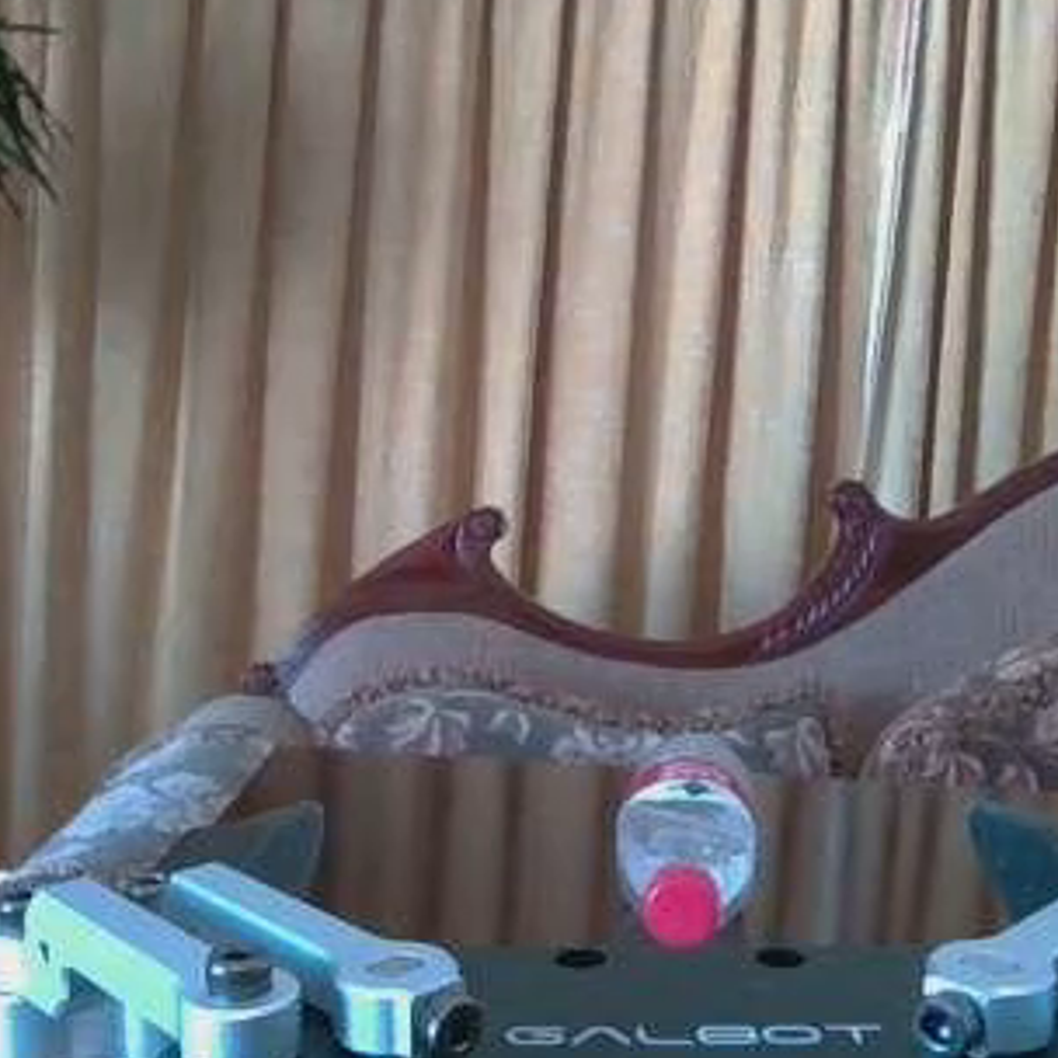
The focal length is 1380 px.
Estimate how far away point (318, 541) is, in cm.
261.9
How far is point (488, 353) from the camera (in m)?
2.596
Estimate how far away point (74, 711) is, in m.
2.590
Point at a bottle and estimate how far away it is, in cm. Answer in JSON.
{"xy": [687, 833], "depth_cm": 63.3}
